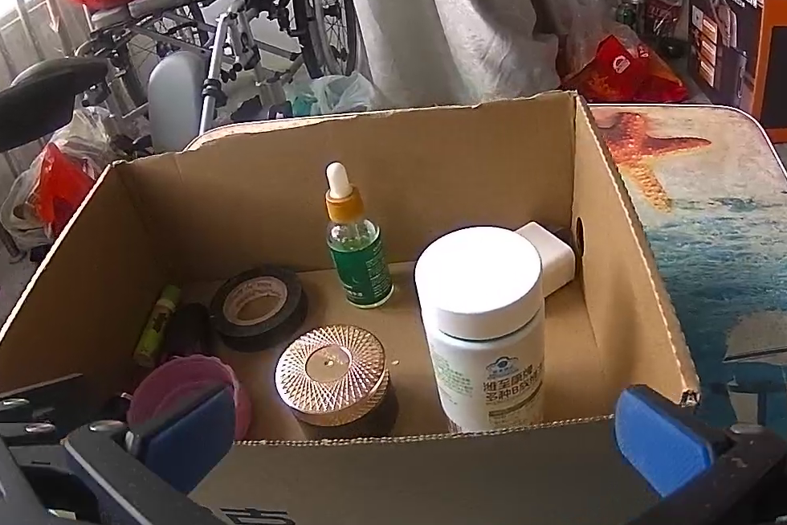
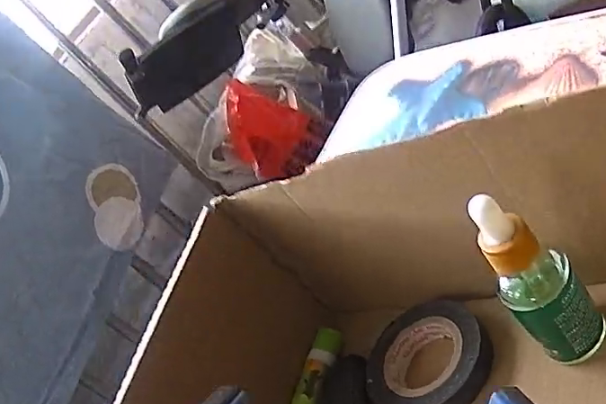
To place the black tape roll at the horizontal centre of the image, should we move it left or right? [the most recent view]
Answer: Left
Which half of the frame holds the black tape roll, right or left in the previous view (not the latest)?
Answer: Left
